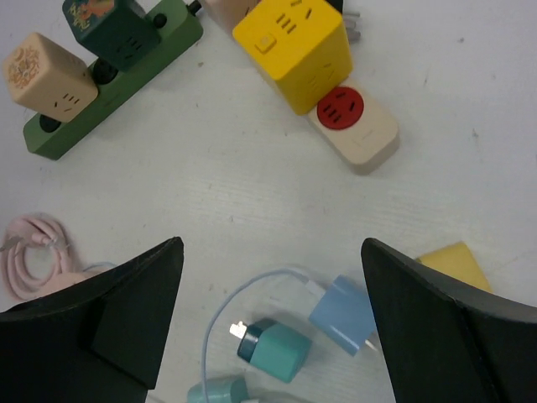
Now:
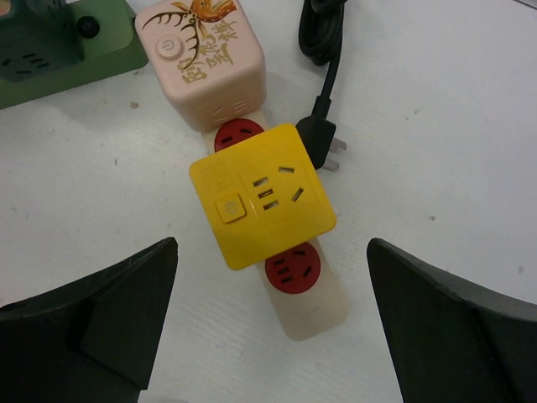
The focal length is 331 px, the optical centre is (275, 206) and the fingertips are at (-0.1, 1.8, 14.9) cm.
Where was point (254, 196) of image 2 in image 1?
[279, 28]
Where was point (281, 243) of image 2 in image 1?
[307, 46]
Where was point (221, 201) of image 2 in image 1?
[258, 41]
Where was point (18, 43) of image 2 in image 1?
[121, 28]
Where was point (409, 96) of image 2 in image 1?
out of view
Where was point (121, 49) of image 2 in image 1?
[183, 24]
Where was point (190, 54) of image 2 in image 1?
out of view
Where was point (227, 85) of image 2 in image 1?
out of view
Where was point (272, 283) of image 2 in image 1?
[325, 126]
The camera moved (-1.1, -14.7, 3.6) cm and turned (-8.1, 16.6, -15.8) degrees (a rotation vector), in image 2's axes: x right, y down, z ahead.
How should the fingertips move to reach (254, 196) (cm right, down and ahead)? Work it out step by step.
Same point in image 1: (279, 28)
Lens distortion: small
Without the rotation = (279, 28) rotated by (8.1, -16.6, 15.8) degrees = (240, -46)
Shift in y = -46 − 196 = -242 px
Pixels from centre = -46 − 206 = -252 px
Depth = (focal length × move down − pixels from centre × move ahead) ÷ shift = (331 × (-14.7) − (-252) × 3.6) ÷ (-242) = (-4865.7 − (-907.2)) ÷ (-242) = -3958.5 ÷ (-242) = 16.4 cm
Right of the camera = (x − centre x) × depth ÷ focal length = (254 − 275) × 16.4 ÷ 331 = -1.0 cm
Down from the camera = (y − centre y) × depth ÷ focal length = (196 − 206) × 16.4 ÷ 331 = -0.5 cm
Offset = (right, down, depth) − fingertips = (-1.0, -0.5, 16.4) − (-0.1, 1.8, 14.9) = (-0.9, -2.3, 1.5) cm
Between the fingers? no
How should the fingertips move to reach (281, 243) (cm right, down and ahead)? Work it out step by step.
Same point in image 1: (307, 46)
Lens distortion: small
Without the rotation = (307, 46) rotated by (8.1, -16.6, 15.8) degrees = (263, -12)
Shift in y = -12 − 243 = -255 px
Pixels from centre = -12 − 206 = -218 px
Depth = (focal length × move down − pixels from centre × move ahead) ÷ shift = (331 × (-14.7) − (-218) × 3.6) ÷ (-255) = (-4865.7 − (-784.8)) ÷ (-255) = -4080.9 ÷ (-255) = 16.0 cm
Right of the camera = (x − centre x) × depth ÷ focal length = (281 − 275) × 16.0 ÷ 331 = 0.3 cm
Down from the camera = (y − centre y) × depth ÷ focal length = (243 − 206) × 16.0 ÷ 331 = 1.8 cm
Offset = (right, down, depth) − fingertips = (0.3, 1.8, 16.0) − (-0.1, 1.8, 14.9) = (0.4, 0.0, 1.1) cm
Between the fingers? maybe
